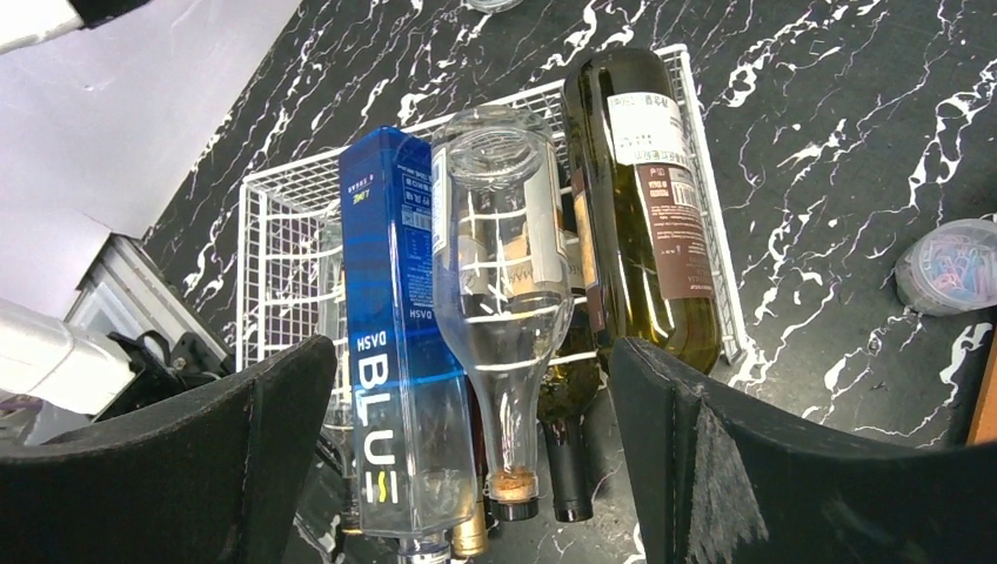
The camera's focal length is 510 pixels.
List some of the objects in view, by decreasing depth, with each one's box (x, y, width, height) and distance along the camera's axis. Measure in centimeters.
white wire basket: [236, 45, 511, 325]; 46.5 cm
dark green wine bottle: [537, 201, 64, 322]; 39.0 cm
clear plastic container: [896, 220, 101, 96]; 34.0 cm
blue toothpaste box: [339, 127, 137, 410]; 31.2 cm
clear glass bottle: [433, 106, 140, 415]; 31.0 cm
dark green wine bottle: [562, 48, 159, 324]; 28.1 cm

